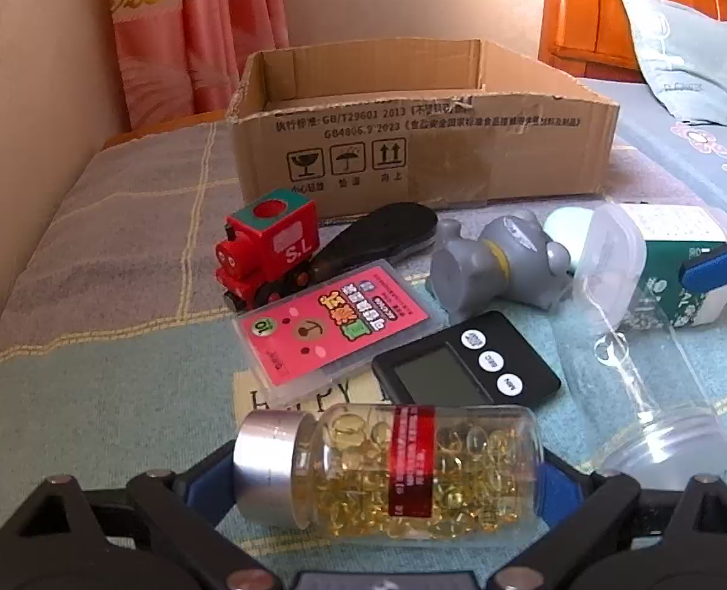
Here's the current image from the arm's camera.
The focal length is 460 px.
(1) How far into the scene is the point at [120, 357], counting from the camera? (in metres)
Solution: The point at [120, 357] sits about 0.211 m away.
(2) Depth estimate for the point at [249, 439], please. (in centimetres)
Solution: Estimated at 13.1 cm.
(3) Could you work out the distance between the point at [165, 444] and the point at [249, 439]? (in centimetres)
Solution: approx 7.0 cm
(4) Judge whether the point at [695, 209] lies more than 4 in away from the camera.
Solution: Yes
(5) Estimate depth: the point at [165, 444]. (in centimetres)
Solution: The point at [165, 444] sits about 17.5 cm away.
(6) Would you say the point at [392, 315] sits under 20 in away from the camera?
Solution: Yes
